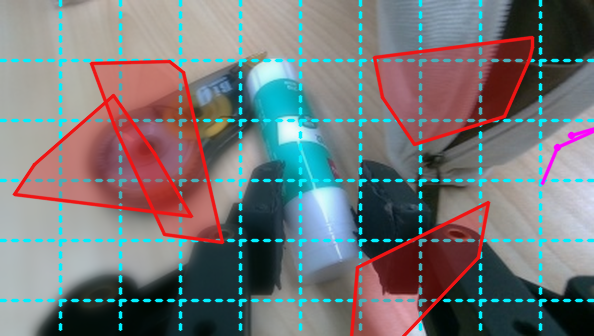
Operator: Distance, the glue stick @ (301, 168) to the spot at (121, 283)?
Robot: 6 centimetres
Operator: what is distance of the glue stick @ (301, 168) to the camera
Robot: 10 centimetres
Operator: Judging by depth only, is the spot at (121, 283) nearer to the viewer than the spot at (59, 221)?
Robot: Yep
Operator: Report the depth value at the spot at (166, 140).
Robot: 13 centimetres
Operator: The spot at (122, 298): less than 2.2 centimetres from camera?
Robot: Nope
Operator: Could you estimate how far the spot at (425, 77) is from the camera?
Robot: 8 centimetres
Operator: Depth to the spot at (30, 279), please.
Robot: 12 centimetres
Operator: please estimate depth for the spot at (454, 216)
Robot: 12 centimetres
